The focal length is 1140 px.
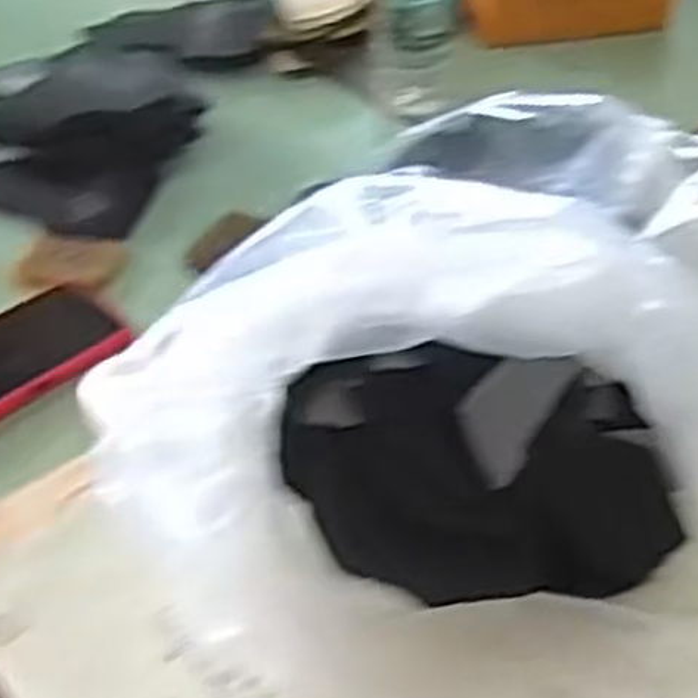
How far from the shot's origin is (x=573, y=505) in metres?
0.52

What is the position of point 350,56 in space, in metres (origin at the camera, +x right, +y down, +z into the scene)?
(0.002, -0.260, 1.011)

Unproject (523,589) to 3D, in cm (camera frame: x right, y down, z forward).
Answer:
(7.5, 10.3, 48.9)

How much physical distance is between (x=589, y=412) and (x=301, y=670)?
0.18 metres

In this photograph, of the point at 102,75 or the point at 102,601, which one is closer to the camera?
the point at 102,601

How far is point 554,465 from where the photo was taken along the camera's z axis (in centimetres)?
52.9

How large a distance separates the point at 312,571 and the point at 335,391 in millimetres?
92

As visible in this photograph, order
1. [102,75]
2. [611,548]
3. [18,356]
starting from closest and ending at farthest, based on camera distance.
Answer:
[611,548] < [18,356] < [102,75]

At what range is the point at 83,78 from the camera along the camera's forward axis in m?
0.93

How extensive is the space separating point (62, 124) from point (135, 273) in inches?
7.11

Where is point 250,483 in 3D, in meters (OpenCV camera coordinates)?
(-0.041, 0.056, 0.491)

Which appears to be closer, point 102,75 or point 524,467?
point 524,467

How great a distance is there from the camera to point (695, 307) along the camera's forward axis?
430 mm

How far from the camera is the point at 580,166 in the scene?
0.57 m

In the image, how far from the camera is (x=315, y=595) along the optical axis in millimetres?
483

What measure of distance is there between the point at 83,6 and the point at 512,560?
855mm

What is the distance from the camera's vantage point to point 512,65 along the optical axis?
1116 millimetres

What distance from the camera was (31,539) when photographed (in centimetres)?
57.6

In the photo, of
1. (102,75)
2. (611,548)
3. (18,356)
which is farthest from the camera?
(102,75)

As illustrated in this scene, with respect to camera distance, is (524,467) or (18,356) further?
(18,356)

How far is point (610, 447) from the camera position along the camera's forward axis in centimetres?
54.3

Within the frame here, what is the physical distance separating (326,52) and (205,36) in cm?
11.7

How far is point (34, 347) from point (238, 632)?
15.09 inches
